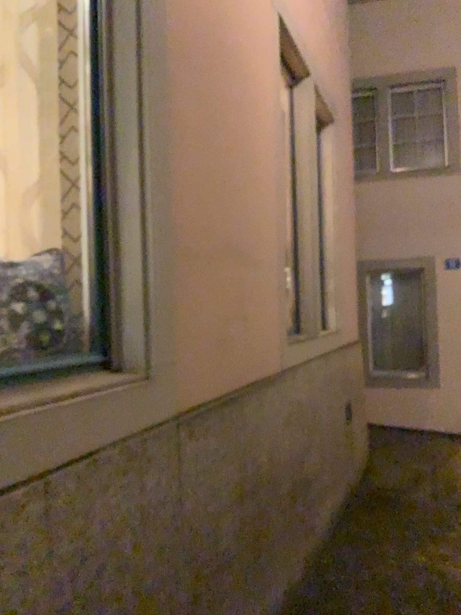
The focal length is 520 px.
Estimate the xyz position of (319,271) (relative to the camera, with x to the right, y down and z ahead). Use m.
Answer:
(0.74, -0.24, 4.25)

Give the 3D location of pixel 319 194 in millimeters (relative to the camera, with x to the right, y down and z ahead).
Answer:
(748, -883, 4309)

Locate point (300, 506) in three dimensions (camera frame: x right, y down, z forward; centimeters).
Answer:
(42, 123, 310)

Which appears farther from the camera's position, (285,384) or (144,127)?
(285,384)

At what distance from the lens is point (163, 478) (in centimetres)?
159

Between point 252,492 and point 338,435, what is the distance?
8.34 feet

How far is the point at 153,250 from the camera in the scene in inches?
64.0

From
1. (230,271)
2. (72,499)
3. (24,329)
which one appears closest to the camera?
(72,499)

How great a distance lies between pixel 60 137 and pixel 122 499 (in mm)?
1237

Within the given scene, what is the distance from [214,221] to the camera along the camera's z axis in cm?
214

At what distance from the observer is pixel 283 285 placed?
10.4 feet

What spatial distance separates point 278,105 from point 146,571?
2.71 m

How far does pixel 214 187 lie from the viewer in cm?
216

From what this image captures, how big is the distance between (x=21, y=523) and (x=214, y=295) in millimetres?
1227

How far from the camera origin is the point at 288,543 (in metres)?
2.81

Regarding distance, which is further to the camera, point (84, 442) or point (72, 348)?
point (72, 348)

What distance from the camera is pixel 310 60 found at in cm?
423

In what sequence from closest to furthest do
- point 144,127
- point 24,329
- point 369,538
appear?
point 24,329 → point 144,127 → point 369,538

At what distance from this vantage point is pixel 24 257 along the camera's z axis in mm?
1725

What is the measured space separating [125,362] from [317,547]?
2.47m

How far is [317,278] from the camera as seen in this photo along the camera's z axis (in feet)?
13.6

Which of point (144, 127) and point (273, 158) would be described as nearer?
point (144, 127)

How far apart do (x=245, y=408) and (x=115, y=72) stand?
1.46m
